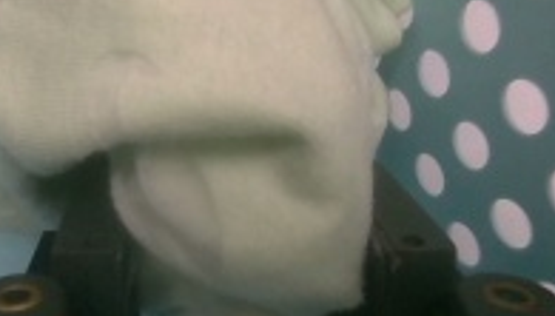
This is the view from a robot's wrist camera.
What distance is there between the light blue perforated basket at 547,75 and the crumpled pale cream cloth at 192,86?
Just about 5.6 centimeters.
Farther one, the point at 542,303 or the light blue perforated basket at 547,75?
the light blue perforated basket at 547,75
what depth is the crumpled pale cream cloth at 192,86 at
6.9 centimeters.
The point at 120,277 is how far from the camera?
Approximately 7.2 centimeters.
So how far away from us is the point at 81,172 in this picture?
Estimated at 8.5 centimeters.
Let me know the depth of the point at 320,169.
It's about 7.4 centimeters away.
